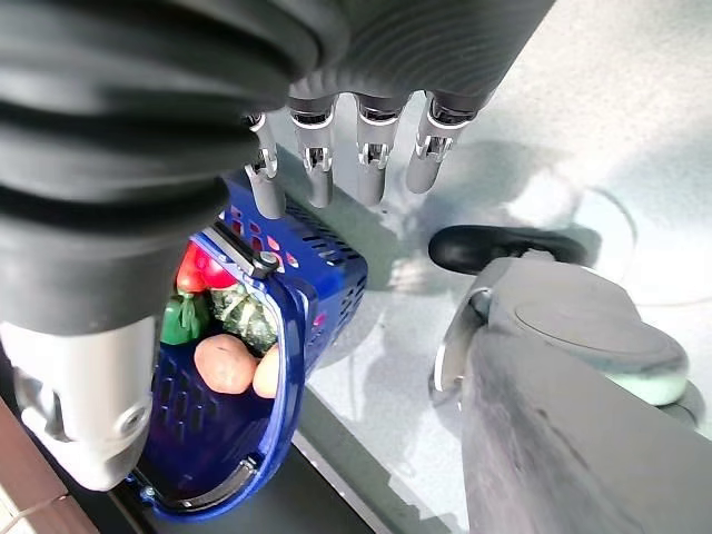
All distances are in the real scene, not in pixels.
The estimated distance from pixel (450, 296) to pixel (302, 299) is 0.39 m.
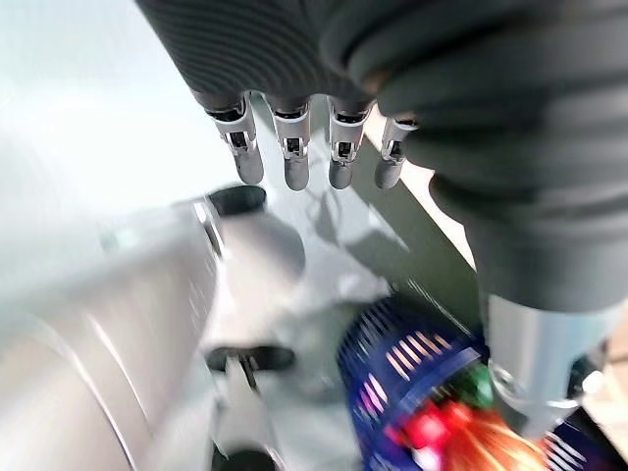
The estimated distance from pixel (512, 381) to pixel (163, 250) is 0.24 m.
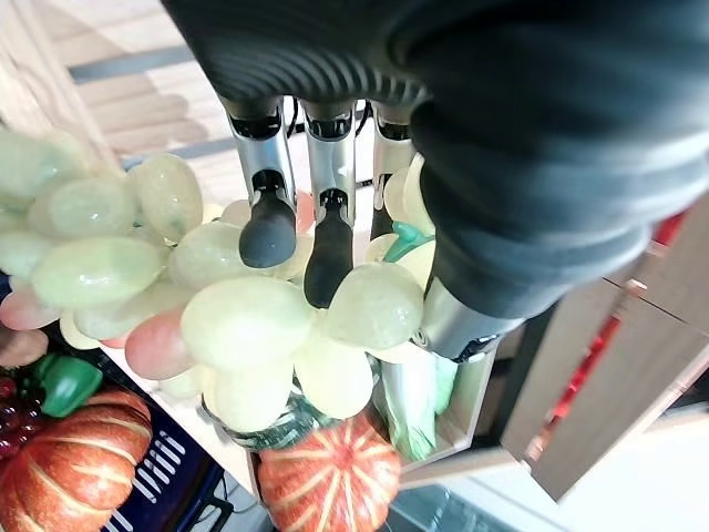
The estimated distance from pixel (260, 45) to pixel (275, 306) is 0.07 m.
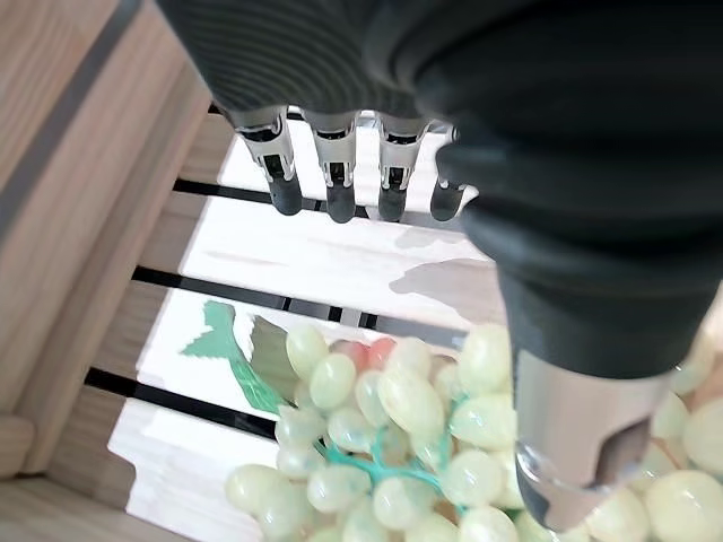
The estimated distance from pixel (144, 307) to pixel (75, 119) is 0.12 m.
